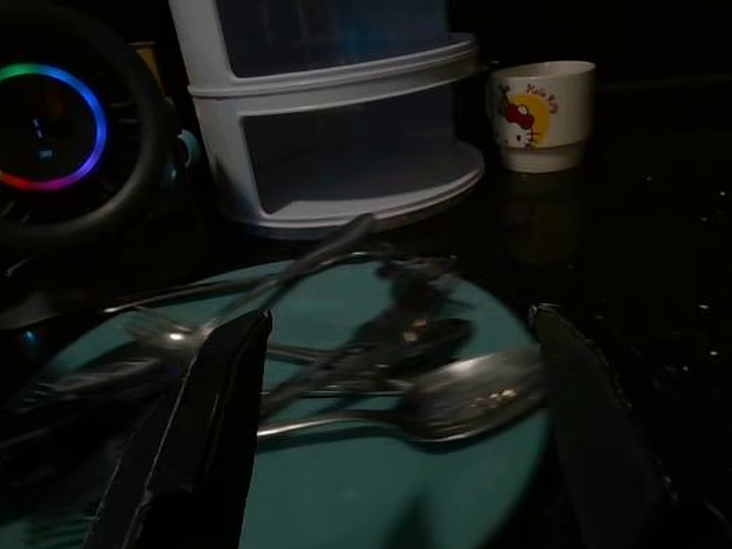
Say which is nearer to the lens: the spot at (443, 503) or the spoon at (450, 398).
Answer: The spot at (443, 503).
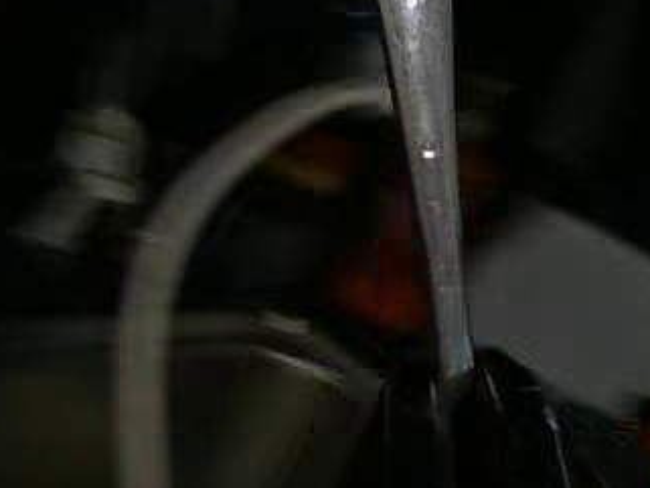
Say which is nearer to the lens: the spot at (23, 379) or the shiny metal spoon at (403, 25).
Answer: The shiny metal spoon at (403, 25).
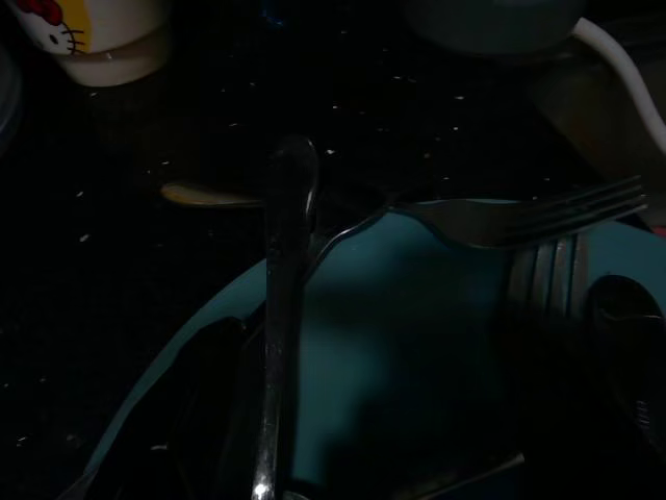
Say which is nearer to the lens: the spot at (587, 56) or the plate at (395, 365).
Answer: The plate at (395, 365).
